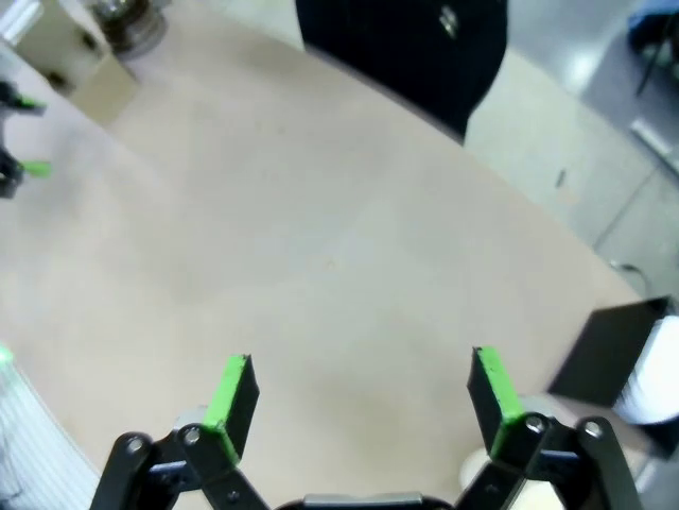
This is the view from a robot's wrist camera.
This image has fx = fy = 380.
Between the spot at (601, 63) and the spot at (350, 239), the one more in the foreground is the spot at (350, 239).
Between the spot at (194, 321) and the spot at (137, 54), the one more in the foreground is the spot at (194, 321).
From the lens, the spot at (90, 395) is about 40 cm away.
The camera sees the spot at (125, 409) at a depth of 39 cm.
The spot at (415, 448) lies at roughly 37 cm from the camera.
